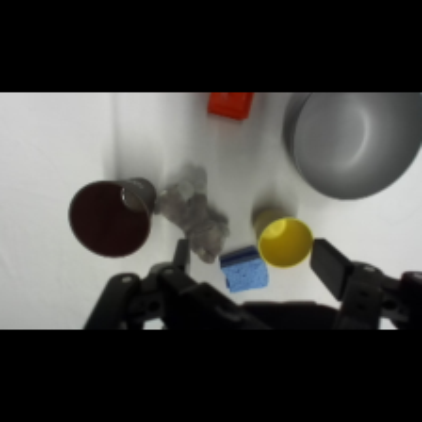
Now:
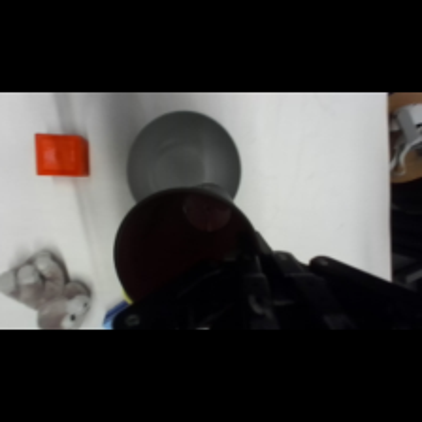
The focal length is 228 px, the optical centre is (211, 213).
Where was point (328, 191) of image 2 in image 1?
out of view
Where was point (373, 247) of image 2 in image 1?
out of view
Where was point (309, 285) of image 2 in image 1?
on the gripper
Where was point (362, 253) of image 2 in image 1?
out of view
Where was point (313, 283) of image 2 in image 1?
on the gripper
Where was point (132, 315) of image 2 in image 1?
on the gripper
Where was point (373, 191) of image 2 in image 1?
out of view
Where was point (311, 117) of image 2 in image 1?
out of view
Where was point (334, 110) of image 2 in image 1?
out of view
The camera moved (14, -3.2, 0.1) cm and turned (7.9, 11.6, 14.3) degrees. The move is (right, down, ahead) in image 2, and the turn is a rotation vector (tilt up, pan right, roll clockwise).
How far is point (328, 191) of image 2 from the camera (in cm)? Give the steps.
Same point in image 1: out of view, so can't triangulate
Depth by eye ≈ 48.9 cm
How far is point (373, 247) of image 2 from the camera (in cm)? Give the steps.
Same point in image 1: out of view, so can't triangulate
Depth by eye ≈ 54.9 cm
